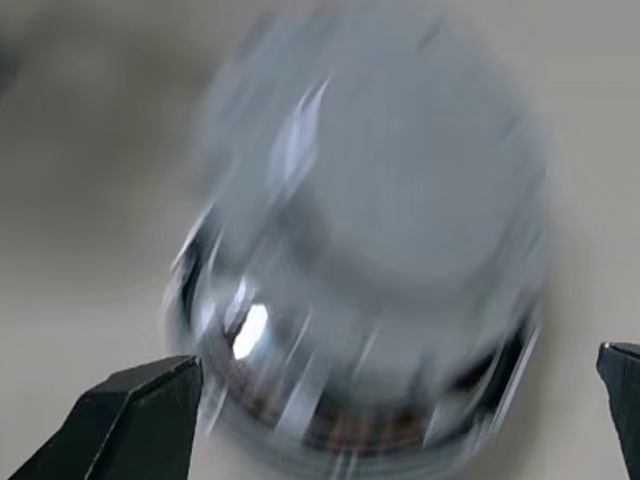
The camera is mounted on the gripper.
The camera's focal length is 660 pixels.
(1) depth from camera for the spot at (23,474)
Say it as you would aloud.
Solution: Six centimetres.
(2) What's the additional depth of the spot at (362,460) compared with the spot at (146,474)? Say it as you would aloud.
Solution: Seven centimetres.
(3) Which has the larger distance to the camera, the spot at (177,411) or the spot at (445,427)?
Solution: The spot at (445,427).
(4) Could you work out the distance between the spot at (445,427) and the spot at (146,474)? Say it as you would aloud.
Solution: Nine centimetres.
